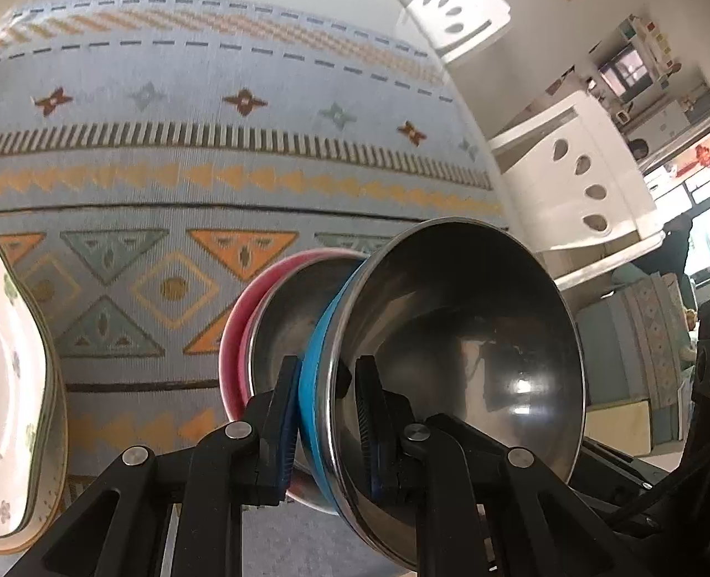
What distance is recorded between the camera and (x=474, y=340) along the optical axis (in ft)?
0.506

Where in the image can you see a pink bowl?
[239, 328]

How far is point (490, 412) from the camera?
0.149m

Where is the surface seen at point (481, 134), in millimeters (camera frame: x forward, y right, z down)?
(464, 200, -236)

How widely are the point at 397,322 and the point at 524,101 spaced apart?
178.4 cm

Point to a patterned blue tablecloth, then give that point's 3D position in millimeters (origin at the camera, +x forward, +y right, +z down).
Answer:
[200,142], at (245, -128, -123)

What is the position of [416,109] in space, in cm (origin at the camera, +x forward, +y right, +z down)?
(40.2, 8.5, -23.6)

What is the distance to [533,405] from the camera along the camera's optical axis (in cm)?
13.8

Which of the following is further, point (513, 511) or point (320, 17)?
point (320, 17)

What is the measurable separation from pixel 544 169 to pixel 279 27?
57.7 centimetres

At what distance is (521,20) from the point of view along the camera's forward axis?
90.5 centimetres

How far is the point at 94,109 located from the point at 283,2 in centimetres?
35.7

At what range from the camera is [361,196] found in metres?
0.303

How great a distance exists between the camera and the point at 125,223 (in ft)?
0.649

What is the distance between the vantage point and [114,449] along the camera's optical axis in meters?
0.152

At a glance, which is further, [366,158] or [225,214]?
[366,158]

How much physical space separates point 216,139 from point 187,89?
7.4 cm

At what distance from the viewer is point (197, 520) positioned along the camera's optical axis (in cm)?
4.7

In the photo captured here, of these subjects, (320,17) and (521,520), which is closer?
(521,520)
